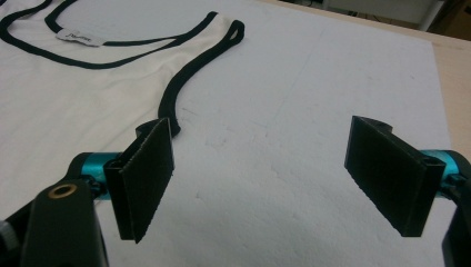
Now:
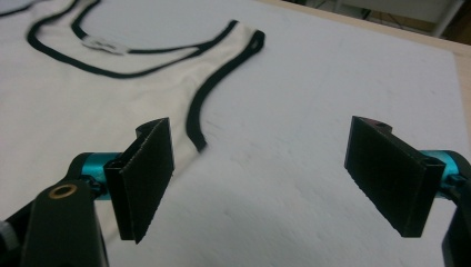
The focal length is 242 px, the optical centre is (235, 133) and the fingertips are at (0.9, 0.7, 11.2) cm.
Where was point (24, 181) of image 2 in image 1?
out of view
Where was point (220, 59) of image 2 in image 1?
[198, 49]
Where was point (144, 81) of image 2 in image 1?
[119, 71]
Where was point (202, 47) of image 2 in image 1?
[180, 38]
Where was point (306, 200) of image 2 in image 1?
[282, 182]
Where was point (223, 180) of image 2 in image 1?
[197, 164]
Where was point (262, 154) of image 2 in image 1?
[238, 138]
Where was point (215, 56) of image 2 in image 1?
[193, 46]
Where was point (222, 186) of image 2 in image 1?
[196, 170]
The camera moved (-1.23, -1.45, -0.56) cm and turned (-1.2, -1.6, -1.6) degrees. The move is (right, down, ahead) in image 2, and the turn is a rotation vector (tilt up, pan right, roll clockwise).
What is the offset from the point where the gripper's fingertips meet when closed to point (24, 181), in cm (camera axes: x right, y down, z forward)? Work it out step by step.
Same point in image 1: out of view, so can't triangulate
Depth ≈ 14.5 cm
Right of the camera = (x - centre x) × depth / focal length = (24 - 235) × 14.5 / 242 = -12.6 cm
Down from the camera = (y - centre y) × depth / focal length = (181 - 133) × 14.5 / 242 = 2.9 cm
From the fingertips = (right, down, depth) - fingertips = (-12.6, 2.9, 14.5) - (0.9, 0.7, 11.2) = (-13.5, 2.2, 3.3) cm
Between the fingers? no
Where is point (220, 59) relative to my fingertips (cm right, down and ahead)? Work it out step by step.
Same point in image 1: (198, 49)
Lens distortion: small
Corrected for the turn = (198, 49) rotated by (1.2, 1.6, 1.6) degrees = (207, 43)
Shift in y = 43 - 59 = -16 px
Pixels from centre = 43 - 133 = -90 px
Depth = (focal length × move down - pixels from centre × move ahead) / shift = (242 × (-1.45) - (-90) × (-0.56)) / (-16) = (-350.9 - 50.4) / (-16) = -401.3 / (-16) = 25.1 cm
Right of the camera = (x - centre x) × depth / focal length = (220 - 235) × 25.1 / 242 = -1.6 cm
Down from the camera = (y - centre y) × depth / focal length = (59 - 133) × 25.1 / 242 = -7.7 cm
From the fingertips = (right, down, depth) - fingertips = (-1.6, -7.7, 25.1) - (0.9, 0.7, 11.2) = (-2.5, -8.4, 13.9) cm
Between the fingers? no
